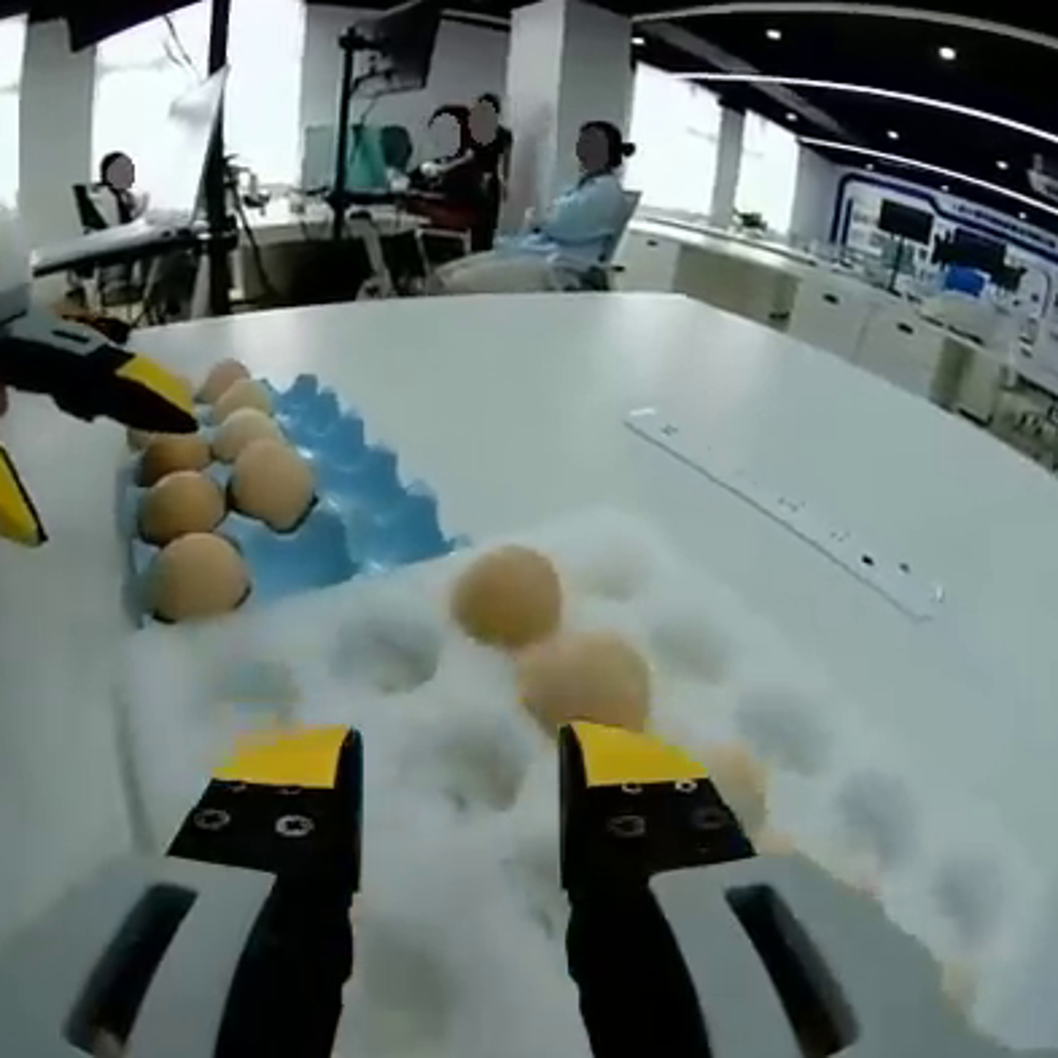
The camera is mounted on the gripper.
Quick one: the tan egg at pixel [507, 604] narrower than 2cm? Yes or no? no
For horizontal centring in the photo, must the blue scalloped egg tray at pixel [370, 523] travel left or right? right
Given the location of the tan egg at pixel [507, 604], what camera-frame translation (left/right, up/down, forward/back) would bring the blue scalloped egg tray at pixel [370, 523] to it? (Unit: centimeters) 6.0cm to the right, 2.2cm down, 7.0cm back
